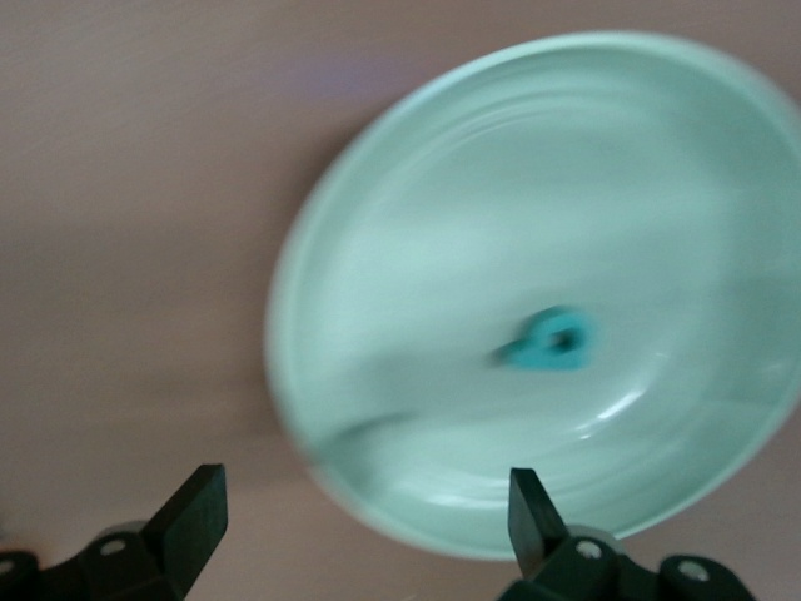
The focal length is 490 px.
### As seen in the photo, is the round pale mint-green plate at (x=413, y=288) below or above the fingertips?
above

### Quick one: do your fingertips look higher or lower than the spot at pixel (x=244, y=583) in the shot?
higher

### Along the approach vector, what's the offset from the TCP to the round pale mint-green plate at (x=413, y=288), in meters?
about 0.02 m

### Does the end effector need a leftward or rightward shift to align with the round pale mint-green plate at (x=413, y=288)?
right

